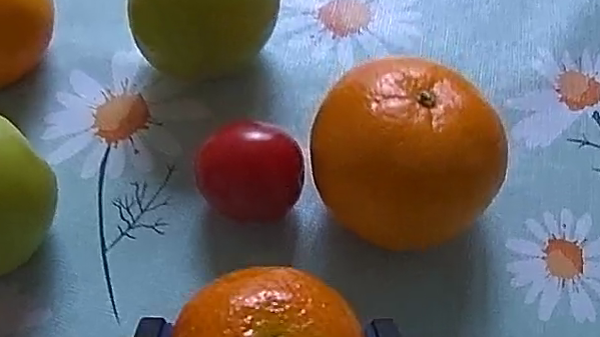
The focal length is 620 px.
- Based on the image, is the mandarin located at <409, 144> less than 4 inches across? (yes/no)
= yes
- Say right or left: which way should the mandarin located at <409, 144> move to be centred horizontally in this photo?
= left
